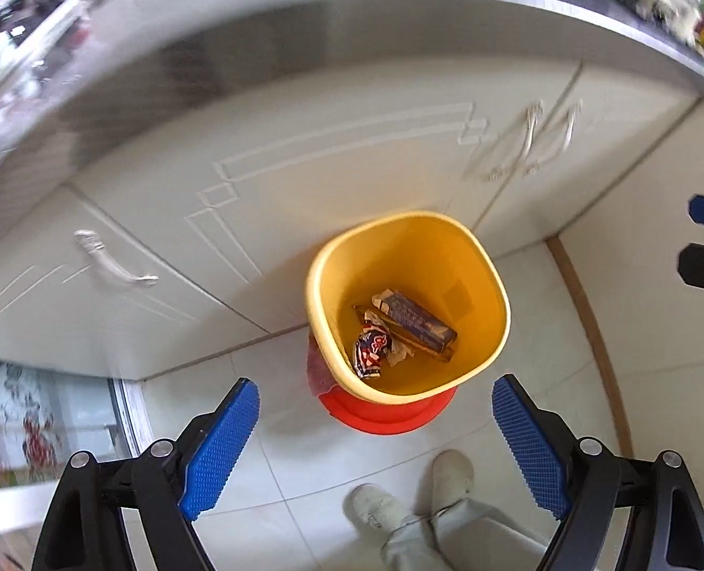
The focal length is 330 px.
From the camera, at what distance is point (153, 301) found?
1.231ft

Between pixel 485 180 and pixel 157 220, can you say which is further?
pixel 485 180

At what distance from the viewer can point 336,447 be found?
29.64 inches

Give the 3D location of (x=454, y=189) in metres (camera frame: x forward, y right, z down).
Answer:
(0.372, 0.124, -0.118)

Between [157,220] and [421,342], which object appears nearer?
[157,220]

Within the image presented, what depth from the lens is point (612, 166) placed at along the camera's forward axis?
446mm

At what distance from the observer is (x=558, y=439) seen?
0.219 feet

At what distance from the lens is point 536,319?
2.737 ft

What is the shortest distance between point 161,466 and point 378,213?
0.35m

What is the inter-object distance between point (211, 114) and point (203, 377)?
2.620 ft

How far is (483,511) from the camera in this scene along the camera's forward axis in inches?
22.33

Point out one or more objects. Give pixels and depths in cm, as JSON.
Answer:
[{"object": "yellow bin", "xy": [408, 308], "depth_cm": 53.1}, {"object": "crumpled wrapper", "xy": [370, 350], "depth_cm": 51.1}]

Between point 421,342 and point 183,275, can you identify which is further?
point 421,342

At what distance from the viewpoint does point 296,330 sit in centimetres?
84.0

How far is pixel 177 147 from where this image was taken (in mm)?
179

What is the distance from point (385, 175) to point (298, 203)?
0.09 meters

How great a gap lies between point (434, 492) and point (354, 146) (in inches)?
30.88

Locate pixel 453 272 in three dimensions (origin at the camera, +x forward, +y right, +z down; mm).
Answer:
(453, 146, -19)
